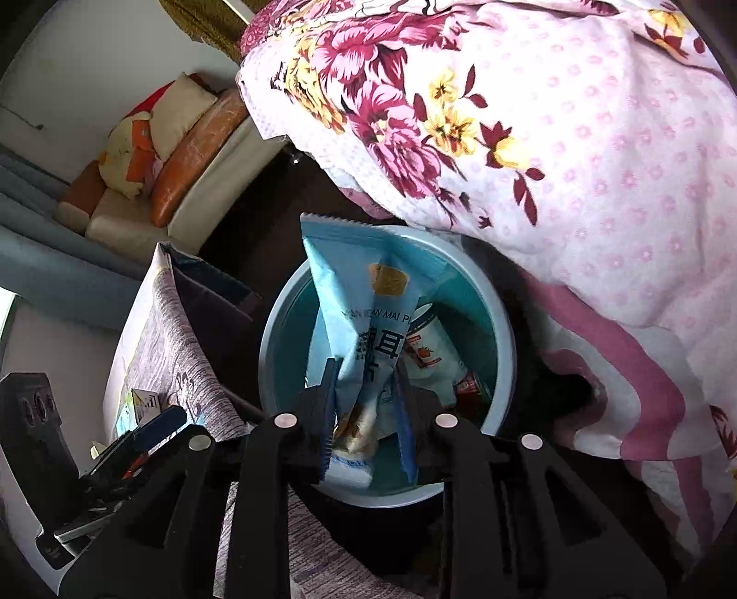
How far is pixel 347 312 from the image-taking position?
0.100 m

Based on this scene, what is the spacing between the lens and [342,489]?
19.3cm

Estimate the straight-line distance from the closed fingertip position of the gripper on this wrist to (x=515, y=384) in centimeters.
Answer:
10.6

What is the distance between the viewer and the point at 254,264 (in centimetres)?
107.0

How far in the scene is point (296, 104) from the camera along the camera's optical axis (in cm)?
30.2

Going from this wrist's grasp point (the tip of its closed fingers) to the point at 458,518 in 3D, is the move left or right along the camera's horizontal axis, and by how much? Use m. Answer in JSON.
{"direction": "right", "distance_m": 0.018}

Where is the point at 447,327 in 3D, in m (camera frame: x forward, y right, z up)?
(0.377, 0.115, -0.043)

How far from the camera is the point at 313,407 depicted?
0.287ft

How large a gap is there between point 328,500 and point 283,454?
18.1cm

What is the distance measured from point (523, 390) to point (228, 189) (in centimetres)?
116.7

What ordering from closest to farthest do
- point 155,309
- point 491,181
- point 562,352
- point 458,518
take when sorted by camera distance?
point 458,518 < point 491,181 < point 562,352 < point 155,309

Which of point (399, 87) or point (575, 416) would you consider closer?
point (399, 87)

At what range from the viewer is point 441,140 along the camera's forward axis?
0.489ft

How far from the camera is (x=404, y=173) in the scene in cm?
23.6

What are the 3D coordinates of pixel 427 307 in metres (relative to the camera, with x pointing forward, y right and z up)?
(0.367, 0.083, -0.014)

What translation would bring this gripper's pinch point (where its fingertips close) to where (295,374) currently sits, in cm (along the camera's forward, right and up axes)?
(16.7, -7.6, -4.9)

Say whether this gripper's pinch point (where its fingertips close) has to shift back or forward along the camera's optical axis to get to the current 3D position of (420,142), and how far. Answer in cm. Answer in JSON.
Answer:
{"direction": "forward", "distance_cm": 3.8}

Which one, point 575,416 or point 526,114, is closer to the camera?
point 526,114

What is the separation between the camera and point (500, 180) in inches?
5.05

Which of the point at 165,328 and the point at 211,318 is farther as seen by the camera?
the point at 211,318

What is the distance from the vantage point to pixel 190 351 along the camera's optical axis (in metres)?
0.253

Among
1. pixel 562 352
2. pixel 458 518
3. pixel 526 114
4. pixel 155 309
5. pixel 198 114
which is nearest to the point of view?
pixel 458 518

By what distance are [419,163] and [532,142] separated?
104 millimetres

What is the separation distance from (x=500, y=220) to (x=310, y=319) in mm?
223

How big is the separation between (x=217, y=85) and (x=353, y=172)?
1.520 m

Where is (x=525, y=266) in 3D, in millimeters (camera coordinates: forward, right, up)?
(156, 101, 19)

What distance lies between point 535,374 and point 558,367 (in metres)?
0.047
